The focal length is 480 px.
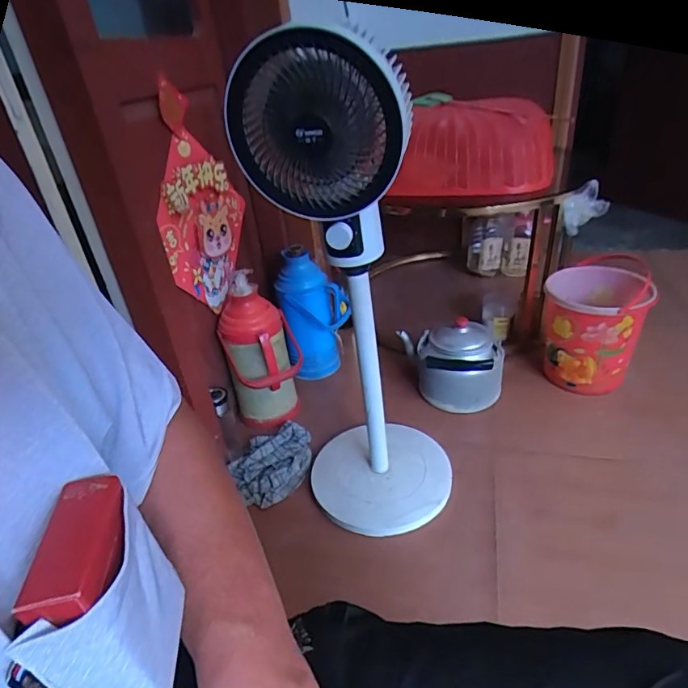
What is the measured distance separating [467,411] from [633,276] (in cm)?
51.5

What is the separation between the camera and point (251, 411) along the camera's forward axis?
47.12 inches

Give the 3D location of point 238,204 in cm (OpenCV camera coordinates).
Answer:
(-25.5, -33.6, 115.5)

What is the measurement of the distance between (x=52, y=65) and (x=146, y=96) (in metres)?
0.257

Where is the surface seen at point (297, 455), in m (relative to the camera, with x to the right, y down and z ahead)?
(-0.105, 0.255, 1.091)

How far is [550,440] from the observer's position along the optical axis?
111.4cm

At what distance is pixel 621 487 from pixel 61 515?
1.045 metres

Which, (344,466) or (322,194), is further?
(344,466)

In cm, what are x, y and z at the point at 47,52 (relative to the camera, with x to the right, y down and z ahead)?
(-38.2, -37.4, 61.9)

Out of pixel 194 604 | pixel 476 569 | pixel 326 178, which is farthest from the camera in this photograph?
pixel 476 569

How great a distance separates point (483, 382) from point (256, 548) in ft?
3.094

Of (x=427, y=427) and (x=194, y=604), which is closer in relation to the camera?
(x=194, y=604)

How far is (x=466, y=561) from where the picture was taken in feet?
2.956

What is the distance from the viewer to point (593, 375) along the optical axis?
1.183 meters

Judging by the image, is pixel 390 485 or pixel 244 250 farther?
pixel 244 250

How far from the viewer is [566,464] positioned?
3.452 feet

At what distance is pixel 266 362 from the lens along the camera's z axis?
3.608 ft

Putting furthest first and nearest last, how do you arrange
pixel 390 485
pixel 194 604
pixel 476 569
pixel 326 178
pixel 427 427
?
1. pixel 427 427
2. pixel 390 485
3. pixel 476 569
4. pixel 326 178
5. pixel 194 604

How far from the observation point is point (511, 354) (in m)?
1.419

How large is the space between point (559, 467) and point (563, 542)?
0.190 m

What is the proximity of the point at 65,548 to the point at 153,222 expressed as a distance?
0.716 meters

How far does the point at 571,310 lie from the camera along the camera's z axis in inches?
44.21

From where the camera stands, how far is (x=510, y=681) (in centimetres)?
30.0
